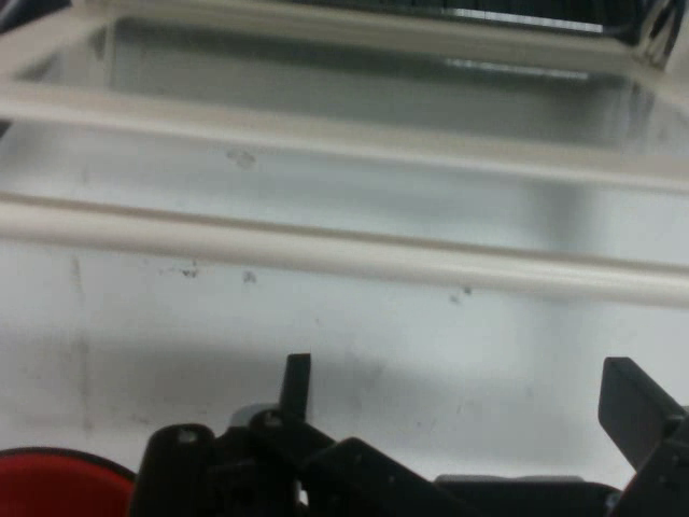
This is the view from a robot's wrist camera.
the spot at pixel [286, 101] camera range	43.8cm
